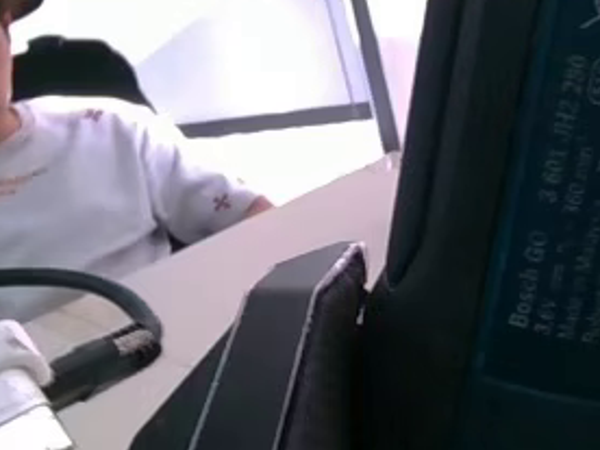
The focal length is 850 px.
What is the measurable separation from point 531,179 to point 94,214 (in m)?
1.020

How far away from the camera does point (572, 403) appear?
0.234 ft

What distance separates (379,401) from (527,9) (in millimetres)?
39

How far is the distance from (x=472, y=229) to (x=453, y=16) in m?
0.018

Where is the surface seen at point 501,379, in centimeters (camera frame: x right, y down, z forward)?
(1.8, 1.4, 7.3)

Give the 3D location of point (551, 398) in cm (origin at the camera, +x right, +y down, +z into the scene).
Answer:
(2.2, 1.5, 7.2)

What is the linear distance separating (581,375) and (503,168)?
20mm

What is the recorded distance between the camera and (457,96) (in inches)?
2.70

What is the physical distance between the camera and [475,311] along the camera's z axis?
7.2 cm

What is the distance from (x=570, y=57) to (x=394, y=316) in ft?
0.096

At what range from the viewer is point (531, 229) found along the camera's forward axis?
68 millimetres

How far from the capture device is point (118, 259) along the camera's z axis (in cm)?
107.0

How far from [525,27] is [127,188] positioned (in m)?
1.035

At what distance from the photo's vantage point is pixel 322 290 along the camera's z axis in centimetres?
7.7

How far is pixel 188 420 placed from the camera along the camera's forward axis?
6.6cm

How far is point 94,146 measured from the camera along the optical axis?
1.073 m

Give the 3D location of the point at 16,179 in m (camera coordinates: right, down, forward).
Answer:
(-0.322, -0.052, 1.038)

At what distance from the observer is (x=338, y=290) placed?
0.080m
